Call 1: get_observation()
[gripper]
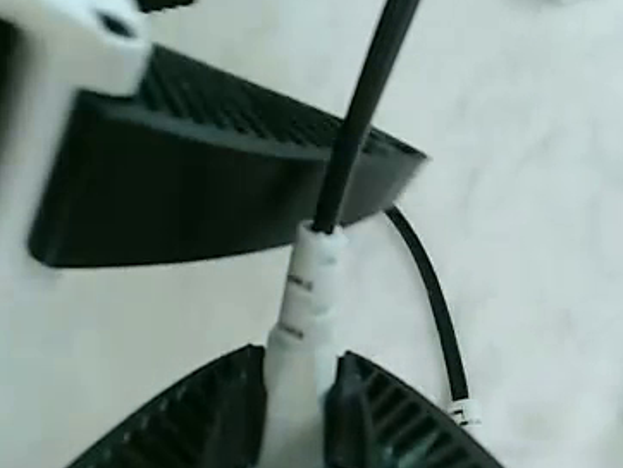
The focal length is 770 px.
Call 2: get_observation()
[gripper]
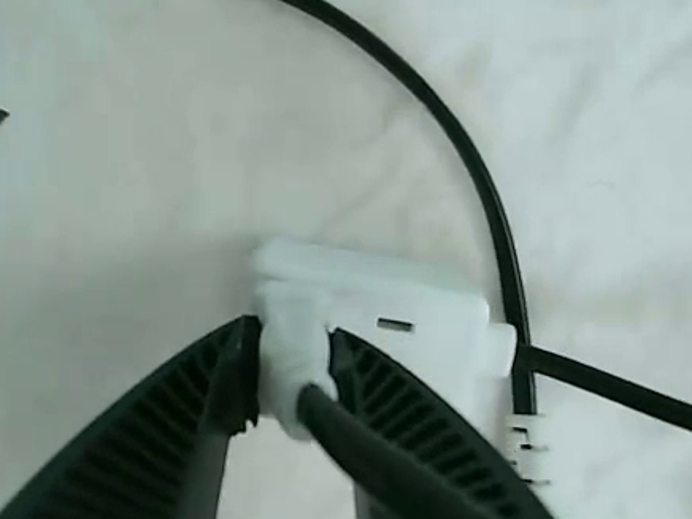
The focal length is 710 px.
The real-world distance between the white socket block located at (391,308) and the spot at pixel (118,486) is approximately 6.5 centimeters.
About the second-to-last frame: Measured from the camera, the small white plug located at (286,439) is 12.2 centimeters away.
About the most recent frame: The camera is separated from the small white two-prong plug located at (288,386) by 12.0 centimeters.
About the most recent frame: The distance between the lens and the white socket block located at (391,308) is 14.0 centimeters.
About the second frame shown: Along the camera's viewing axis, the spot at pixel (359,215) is 14.9 centimeters out.
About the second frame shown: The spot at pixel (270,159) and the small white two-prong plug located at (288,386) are 5.1 centimeters apart.
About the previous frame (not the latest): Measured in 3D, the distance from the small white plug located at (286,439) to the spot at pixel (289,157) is 4.6 centimeters.
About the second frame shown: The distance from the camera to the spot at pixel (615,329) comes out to 15.2 centimeters.
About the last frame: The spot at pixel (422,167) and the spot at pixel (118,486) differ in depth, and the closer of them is the spot at pixel (118,486).
